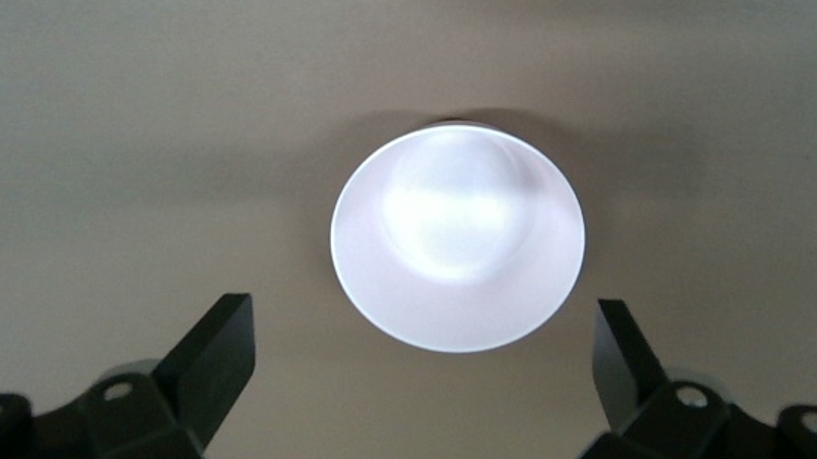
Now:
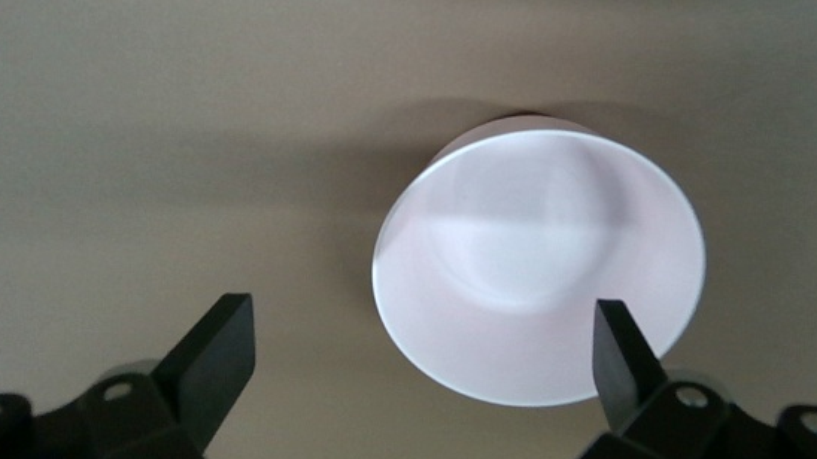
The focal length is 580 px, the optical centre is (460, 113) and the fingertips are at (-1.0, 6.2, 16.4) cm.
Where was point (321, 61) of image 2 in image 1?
[290, 86]
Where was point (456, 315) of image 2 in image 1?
[407, 285]
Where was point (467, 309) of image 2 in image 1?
[416, 280]
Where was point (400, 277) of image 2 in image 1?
[357, 255]
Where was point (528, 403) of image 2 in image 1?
[468, 349]
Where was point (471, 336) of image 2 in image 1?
[419, 301]
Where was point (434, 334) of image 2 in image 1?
[389, 300]
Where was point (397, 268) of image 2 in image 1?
[353, 247]
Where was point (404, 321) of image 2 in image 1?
[363, 290]
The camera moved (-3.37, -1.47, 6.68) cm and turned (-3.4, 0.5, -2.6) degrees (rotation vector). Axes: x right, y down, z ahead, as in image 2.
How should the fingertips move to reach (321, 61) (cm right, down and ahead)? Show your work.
Match in image 1: (290, 86)
Lens distortion: small
Corrected for the turn = (290, 86) rotated by (3.4, -0.5, 2.6) degrees = (286, 43)
Shift in x = 286 - 321 = -35 px
Pixels from centre = 286 - 460 = -174 px
Depth = (focal length * move right - pixels from centre * move ahead) / shift = (580 * (-3.37) - (-174) * 6.68) / (-35) = (-1954.6 - (-1162.32)) / (-35) = -792.28 / (-35) = 22.6 cm
Right of the camera = (x - centre x) * depth / focal length = (321 - 460) * 22.6 / 580 = -5.4 cm
Down from the camera = (y - centre y) * depth / focal length = (61 - 113) * 22.6 / 580 = -2.0 cm
From the fingertips = (right, down, depth) - fingertips = (-5.4, -2.0, 22.6) - (-1.0, 6.2, 16.4) = (-4.4, -8.2, 6.2) cm
If I closed now, would that point be between the fingertips? no
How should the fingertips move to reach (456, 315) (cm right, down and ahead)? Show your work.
Match in image 1: (407, 285)
Lens distortion: small
Corrected for the turn = (407, 285) rotated by (3.4, -0.5, 2.6) degrees = (396, 246)
Shift in y = 246 - 315 = -69 px
Pixels from centre = 246 - 113 = 133 px
Depth = (focal length * move down - pixels from centre * move ahead) / shift = (580 * (-1.47) - 133 * 6.68) / (-69) = (-852.6 - 888.44) / (-69) = -1741.04 / (-69) = 25.2 cm
Right of the camera = (x - centre x) * depth / focal length = (456 - 460) * 25.2 / 580 = -0.2 cm
Down from the camera = (y - centre y) * depth / focal length = (315 - 113) * 25.2 / 580 = 8.8 cm
From the fingertips = (right, down, depth) - fingertips = (-0.2, 8.8, 25.2) - (-1.0, 6.2, 16.4) = (0.8, 2.6, 8.8) cm
If I closed now, would that point be between the fingertips? no
